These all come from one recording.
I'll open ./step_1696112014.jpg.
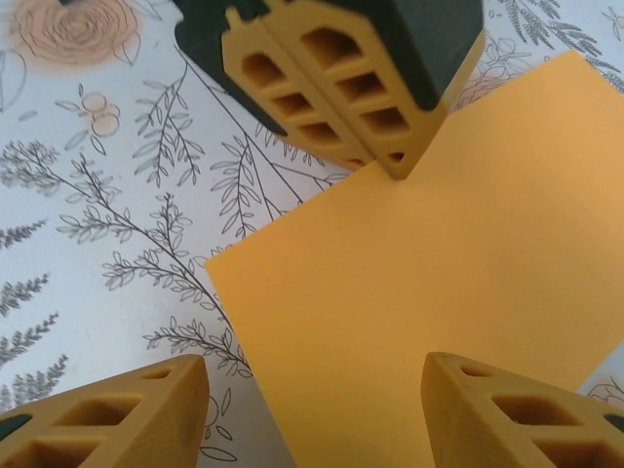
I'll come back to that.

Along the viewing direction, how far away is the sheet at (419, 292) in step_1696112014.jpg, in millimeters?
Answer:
about 124 mm
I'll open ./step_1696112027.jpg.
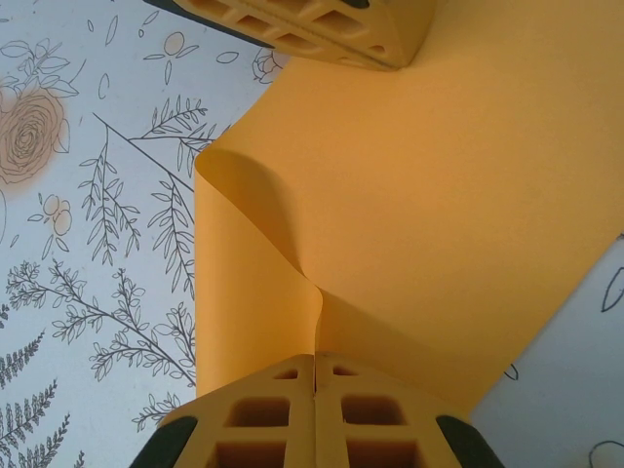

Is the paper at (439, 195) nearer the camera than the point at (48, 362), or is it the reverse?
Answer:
the paper at (439, 195)
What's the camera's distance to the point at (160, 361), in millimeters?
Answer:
about 115 mm
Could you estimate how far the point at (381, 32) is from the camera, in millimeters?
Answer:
about 81 mm
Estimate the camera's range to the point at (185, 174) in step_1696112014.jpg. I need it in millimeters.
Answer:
about 134 mm
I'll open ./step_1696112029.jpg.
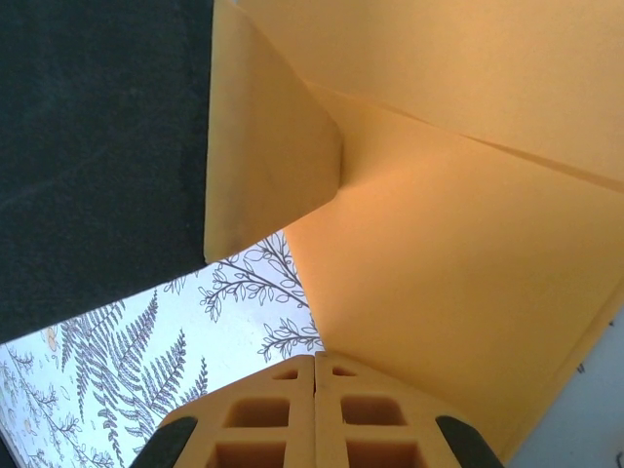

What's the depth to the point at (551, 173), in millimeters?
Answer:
about 62 mm
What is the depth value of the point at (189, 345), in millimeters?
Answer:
about 128 mm
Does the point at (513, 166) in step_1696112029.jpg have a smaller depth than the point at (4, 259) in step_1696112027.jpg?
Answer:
yes
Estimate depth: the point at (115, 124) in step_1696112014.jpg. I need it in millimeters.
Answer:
about 136 mm
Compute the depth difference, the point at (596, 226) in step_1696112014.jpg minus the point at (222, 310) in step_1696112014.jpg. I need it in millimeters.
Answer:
about 23 mm
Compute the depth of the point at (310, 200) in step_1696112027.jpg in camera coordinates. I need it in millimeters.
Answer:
about 105 mm
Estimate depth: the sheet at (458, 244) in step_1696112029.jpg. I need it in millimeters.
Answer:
about 72 mm
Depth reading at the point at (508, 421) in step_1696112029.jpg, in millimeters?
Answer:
about 71 mm
